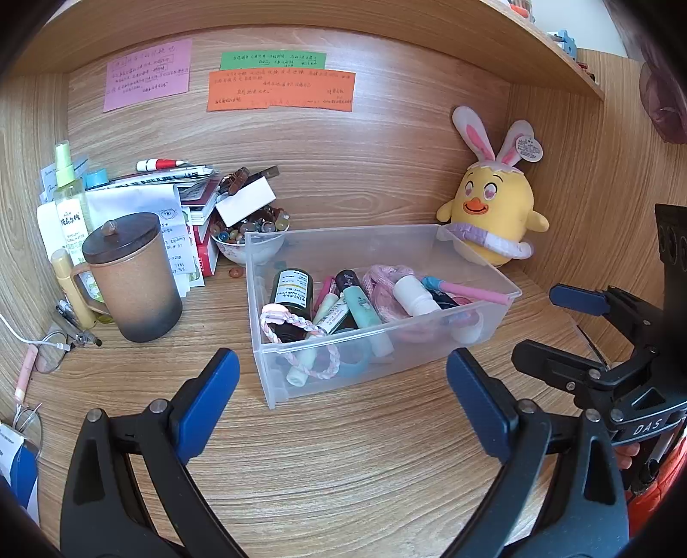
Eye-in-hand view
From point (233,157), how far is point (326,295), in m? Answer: 0.243 m.
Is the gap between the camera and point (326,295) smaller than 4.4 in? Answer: No.
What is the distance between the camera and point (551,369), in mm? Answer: 92 mm.
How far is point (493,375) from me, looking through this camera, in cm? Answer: 23.1 cm.
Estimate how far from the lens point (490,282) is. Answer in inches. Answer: 10.6 in.
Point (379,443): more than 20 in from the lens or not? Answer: No.
